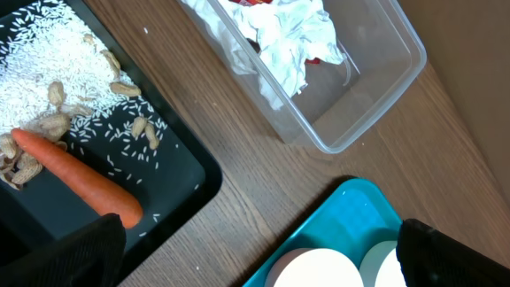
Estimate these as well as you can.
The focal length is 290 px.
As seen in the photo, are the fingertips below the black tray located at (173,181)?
yes
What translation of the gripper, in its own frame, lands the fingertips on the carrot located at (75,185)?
17.0cm left; 8.9cm down; 13.9cm forward
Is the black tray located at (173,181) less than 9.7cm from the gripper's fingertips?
no
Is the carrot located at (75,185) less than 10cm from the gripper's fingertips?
no
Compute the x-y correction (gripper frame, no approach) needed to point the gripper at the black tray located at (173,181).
9.6cm left; 11.7cm down
